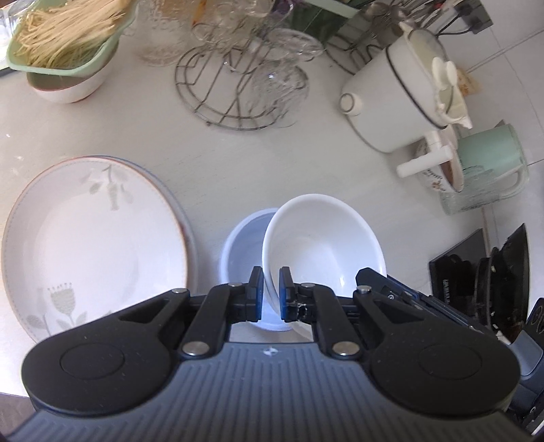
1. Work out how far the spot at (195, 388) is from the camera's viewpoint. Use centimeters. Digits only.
4.4
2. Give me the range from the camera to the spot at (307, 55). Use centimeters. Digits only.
23.5
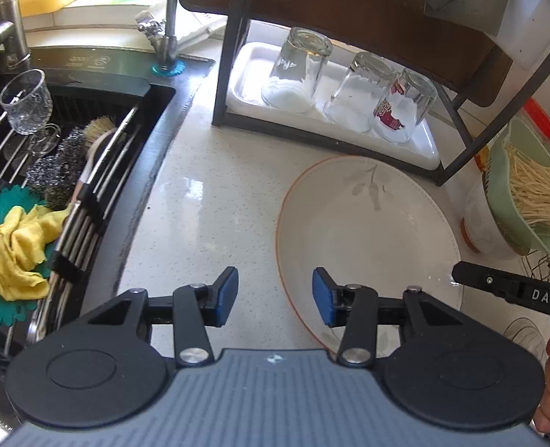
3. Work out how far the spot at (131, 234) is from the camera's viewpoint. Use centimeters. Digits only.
19.1
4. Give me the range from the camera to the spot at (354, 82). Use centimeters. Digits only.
27.3
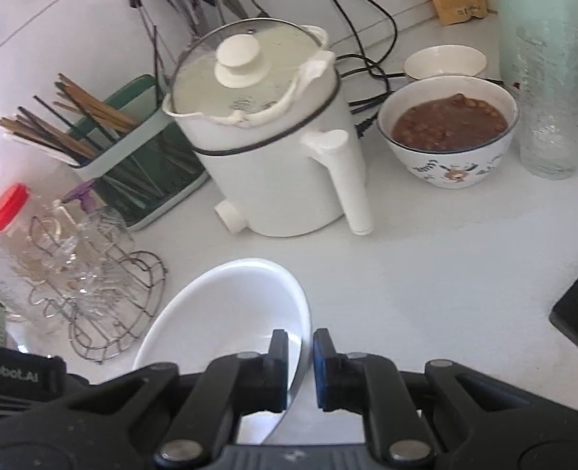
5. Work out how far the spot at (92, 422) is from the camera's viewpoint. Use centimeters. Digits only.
5.8
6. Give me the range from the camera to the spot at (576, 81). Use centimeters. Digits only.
26.5
